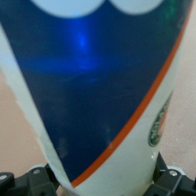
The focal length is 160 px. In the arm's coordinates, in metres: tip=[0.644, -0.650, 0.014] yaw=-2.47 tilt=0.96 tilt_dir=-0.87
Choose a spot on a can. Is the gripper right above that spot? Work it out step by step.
Can: at (102, 102)
Going straight down, the gripper lands at: (110, 166)
Gap right in the image ~ 0.005 m (measured parallel to the ground, though from here the point appears left of the landing spot)
Gap up in the image ~ -0.018 m (measured parallel to the ground, though from here the point appears above the landing spot)
Image right, in the arm's axes = (cos(yaw), sin(yaw)) = (cos(-2.47), sin(-2.47)) = (-0.783, -0.622)
Image up, in the arm's axes = (-sin(yaw), cos(yaw)) = (0.622, -0.783)
Move = gap right * image right + gap up * image up = 0.005 * (-0.783, -0.622) + (-0.018) * (0.622, -0.783) = (-0.015, 0.011) m
Target = tip + move = (0.644, -0.650) + (-0.015, 0.011) = (0.629, -0.639) m
Distance to move = sqrt((-0.015)**2 + 0.011**2) = 0.019 m
Lined up (within 0.02 m)? 0.019 < 0.02, so yes
